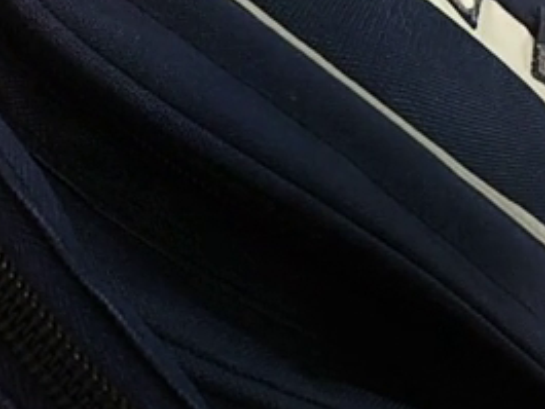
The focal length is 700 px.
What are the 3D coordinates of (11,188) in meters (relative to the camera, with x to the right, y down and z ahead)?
(-0.034, -0.003, 0.088)

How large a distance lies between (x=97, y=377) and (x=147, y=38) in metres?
0.070

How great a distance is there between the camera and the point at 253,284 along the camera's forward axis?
135mm

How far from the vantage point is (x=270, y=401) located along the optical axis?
0.369 ft

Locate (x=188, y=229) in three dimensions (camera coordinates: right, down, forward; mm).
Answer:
(-16, 5, 131)

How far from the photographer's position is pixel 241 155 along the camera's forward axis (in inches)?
5.05

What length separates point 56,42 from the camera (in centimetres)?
11.9

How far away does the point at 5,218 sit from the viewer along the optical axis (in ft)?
0.284

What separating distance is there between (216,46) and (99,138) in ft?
0.099

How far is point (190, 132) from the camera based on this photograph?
0.126m

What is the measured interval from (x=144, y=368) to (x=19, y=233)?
24 millimetres

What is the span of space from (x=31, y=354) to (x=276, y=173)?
0.062 metres

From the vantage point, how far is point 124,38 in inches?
4.98

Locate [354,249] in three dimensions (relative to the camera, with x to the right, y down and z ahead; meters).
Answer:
(0.016, 0.009, 0.136)

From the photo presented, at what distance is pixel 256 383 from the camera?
0.371ft

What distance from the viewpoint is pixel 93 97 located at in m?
0.122
